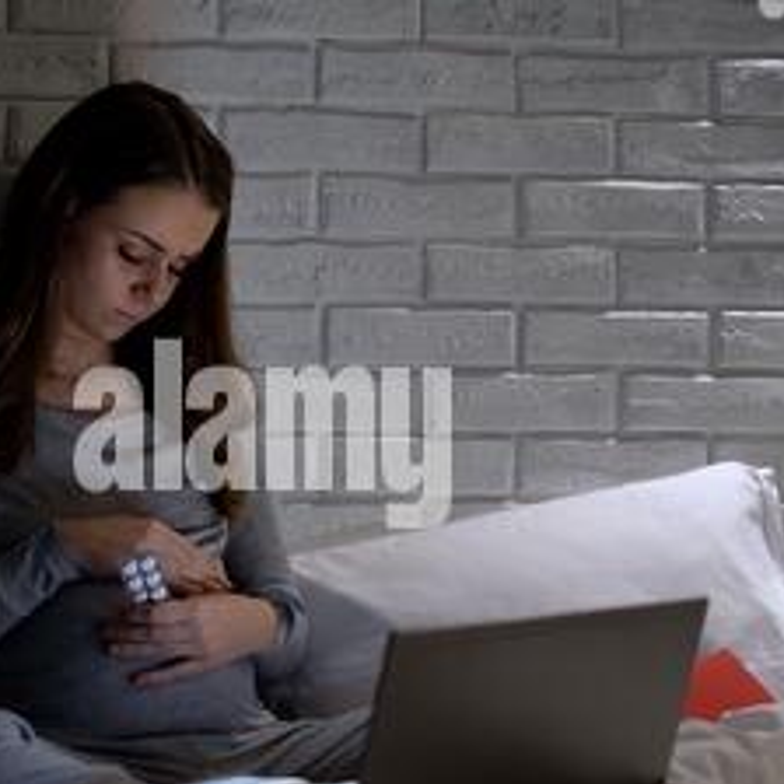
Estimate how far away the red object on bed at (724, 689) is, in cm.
220.9
